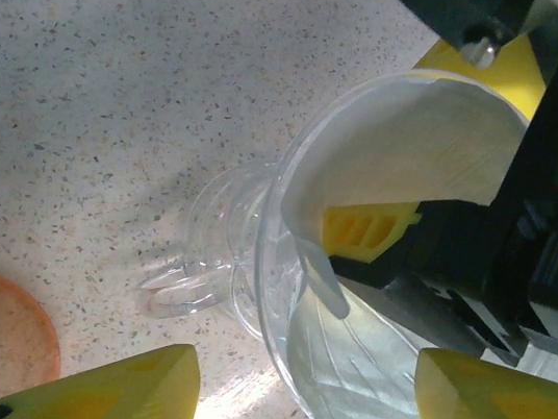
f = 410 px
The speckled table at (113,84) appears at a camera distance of 24.8 centimetres.
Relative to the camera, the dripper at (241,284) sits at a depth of 26.4 centimetres.
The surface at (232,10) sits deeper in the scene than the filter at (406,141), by 15.6 centimetres.
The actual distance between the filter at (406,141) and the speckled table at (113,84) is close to 19.6 centimetres.
